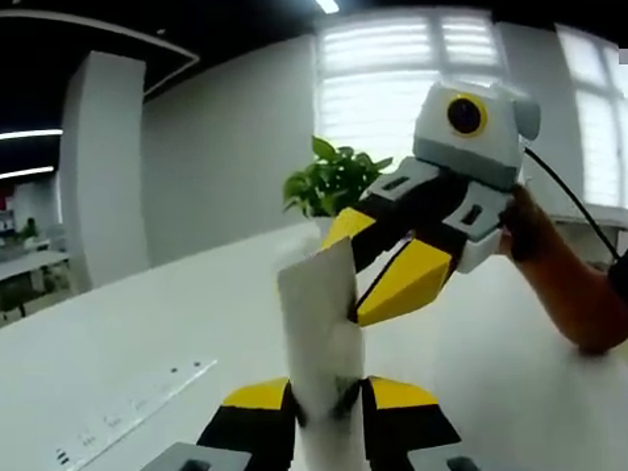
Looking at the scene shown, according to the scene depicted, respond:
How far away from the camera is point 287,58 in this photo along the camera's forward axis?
2.404 metres

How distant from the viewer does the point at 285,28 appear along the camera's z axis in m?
2.361

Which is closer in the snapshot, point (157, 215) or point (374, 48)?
point (374, 48)

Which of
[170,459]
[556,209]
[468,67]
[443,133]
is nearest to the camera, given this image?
[170,459]

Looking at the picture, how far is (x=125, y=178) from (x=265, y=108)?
4.962ft

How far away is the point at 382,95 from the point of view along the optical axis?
7.158 ft

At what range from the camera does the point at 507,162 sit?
136 millimetres

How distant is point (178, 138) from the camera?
3.017 metres

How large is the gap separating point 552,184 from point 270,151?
8.442ft

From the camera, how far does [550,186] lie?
5.471 feet

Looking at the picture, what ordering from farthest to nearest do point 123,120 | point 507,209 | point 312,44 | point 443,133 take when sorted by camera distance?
point 312,44
point 123,120
point 443,133
point 507,209

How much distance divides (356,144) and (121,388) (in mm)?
2378

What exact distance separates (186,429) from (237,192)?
8.938 feet

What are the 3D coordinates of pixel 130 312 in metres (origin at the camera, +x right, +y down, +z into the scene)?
(-0.402, 0.161, 0.500)

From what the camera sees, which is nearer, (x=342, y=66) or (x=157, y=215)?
(x=342, y=66)

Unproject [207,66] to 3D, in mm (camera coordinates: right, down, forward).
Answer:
(-1293, -2052, 2752)

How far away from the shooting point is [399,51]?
205.0 centimetres

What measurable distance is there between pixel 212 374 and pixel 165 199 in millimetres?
3455

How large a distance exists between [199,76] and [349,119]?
6.550 ft

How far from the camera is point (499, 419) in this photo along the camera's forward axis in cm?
18.4

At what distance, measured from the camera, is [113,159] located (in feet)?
6.609

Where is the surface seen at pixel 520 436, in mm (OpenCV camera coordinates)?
(190, 182, 153)

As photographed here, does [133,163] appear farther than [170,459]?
Yes
